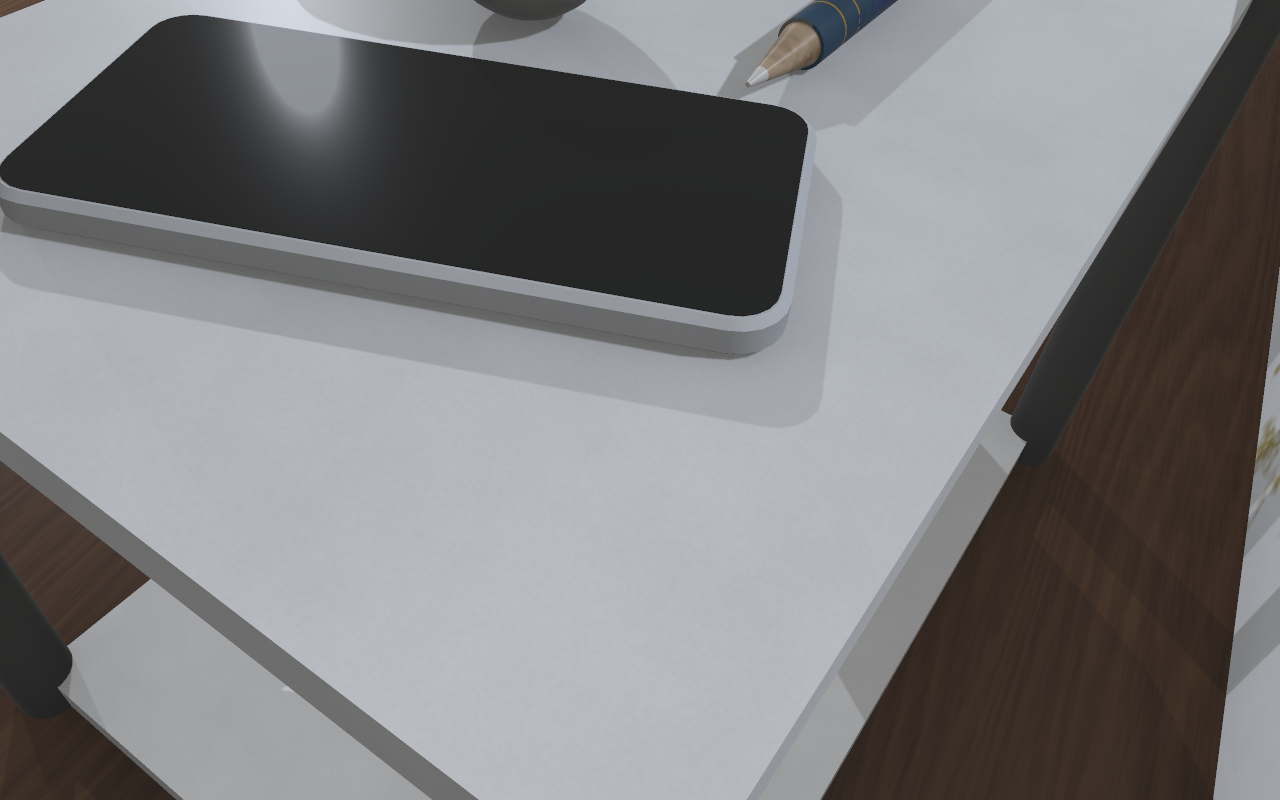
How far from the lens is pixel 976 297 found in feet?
0.601

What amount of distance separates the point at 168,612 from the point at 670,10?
0.843ft

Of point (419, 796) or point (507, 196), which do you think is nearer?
point (507, 196)

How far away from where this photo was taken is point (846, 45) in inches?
9.60

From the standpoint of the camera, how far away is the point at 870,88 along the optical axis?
0.231 meters

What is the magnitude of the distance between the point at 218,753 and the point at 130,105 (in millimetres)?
208

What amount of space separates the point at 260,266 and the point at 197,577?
6.1cm

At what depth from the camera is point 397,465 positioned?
15.0cm

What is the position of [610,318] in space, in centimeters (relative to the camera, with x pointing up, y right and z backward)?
(1.3, -0.5, -16.7)

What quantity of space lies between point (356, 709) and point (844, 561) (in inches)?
2.65

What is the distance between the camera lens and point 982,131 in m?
0.221

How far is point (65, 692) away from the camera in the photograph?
12.89 inches

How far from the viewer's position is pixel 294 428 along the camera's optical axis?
0.154 metres

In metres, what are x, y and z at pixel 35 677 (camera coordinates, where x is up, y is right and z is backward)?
(-0.086, -0.188, -0.319)

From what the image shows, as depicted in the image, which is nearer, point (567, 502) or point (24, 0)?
point (567, 502)

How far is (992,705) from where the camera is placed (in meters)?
0.357

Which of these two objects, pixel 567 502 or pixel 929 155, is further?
pixel 929 155
